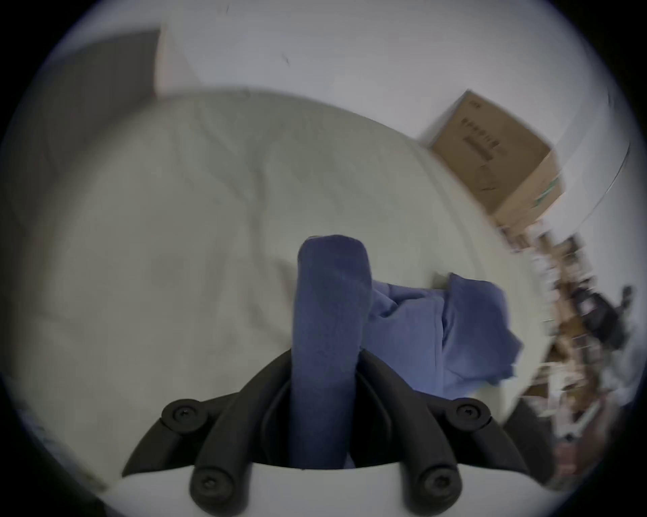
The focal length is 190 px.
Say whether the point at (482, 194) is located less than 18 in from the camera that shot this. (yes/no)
No.
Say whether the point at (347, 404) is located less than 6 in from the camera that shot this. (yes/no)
Yes.
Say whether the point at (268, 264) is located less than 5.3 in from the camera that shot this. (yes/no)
No.
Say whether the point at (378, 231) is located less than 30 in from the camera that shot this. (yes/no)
Yes.
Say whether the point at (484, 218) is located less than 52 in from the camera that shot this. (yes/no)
Yes.
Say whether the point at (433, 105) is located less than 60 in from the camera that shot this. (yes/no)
Yes.
